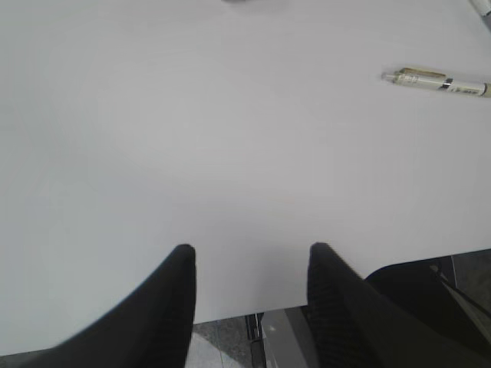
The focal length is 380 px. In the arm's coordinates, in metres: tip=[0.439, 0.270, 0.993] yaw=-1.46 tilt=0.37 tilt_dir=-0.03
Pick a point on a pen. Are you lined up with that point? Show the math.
Pen: at (408, 77)
Going straight down, the gripper lands at: (236, 205)
Error right in the image ≈ 0.155 m
Error up in the image ≈ 0.119 m
Image right, in the arm's axes = (cos(yaw), sin(yaw)) = (cos(-1.46), sin(-1.46)) = (0.111, -0.994)
Image up, in the arm's axes = (-sin(yaw), cos(yaw)) = (0.994, 0.111)
Move = error right × image right + error up × image up = 0.155 × (0.111, -0.994) + 0.119 × (0.994, 0.111) = (0.135, -0.141) m
Goal = tip + move = (0.439, 0.270) + (0.135, -0.141) = (0.574, 0.129) m
Length of the move = √(0.135² + (-0.141)²) = 0.195 m
Lined up (within 0.02 m)? 0.195 ≥ 0.02, so no
